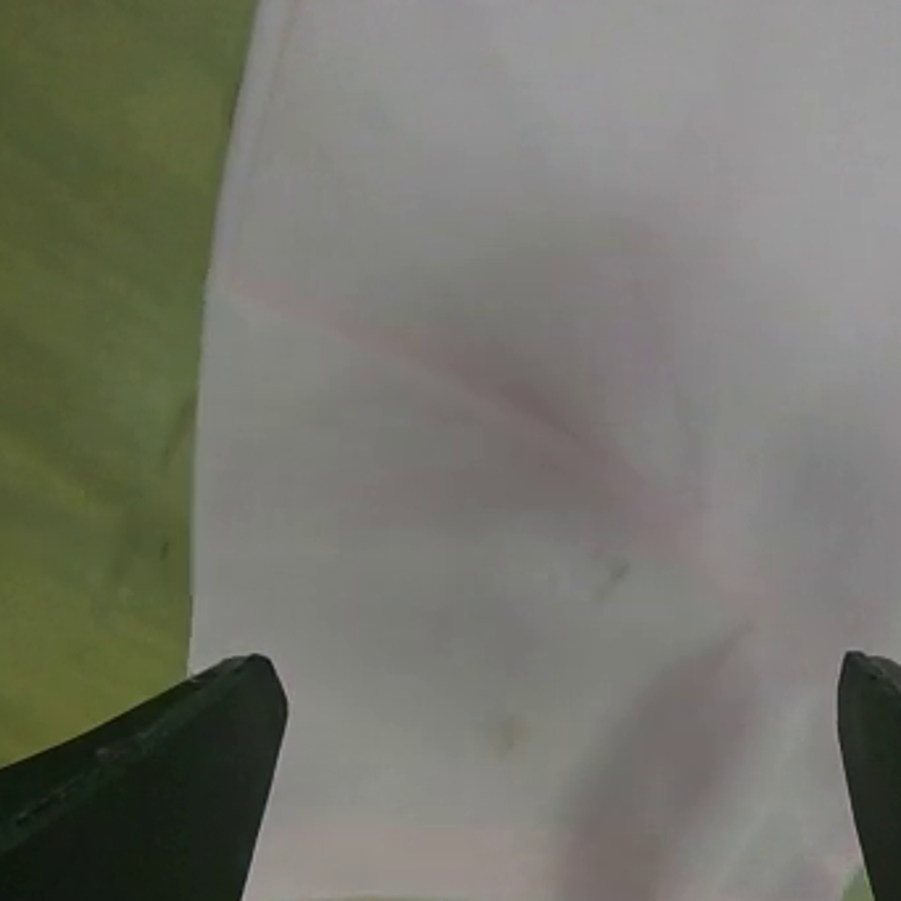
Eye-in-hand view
Q1. How far must I translate sideways so my jaws align with the sleeve at (617, 554) (millimetres)? Just the number. Use signs: + is right.
A1. 10

Q2. Robot, how far forward along the approach axis is the sleeve at (617, 554) from your fingertips (millimetres)? Just the number.
A2. 51

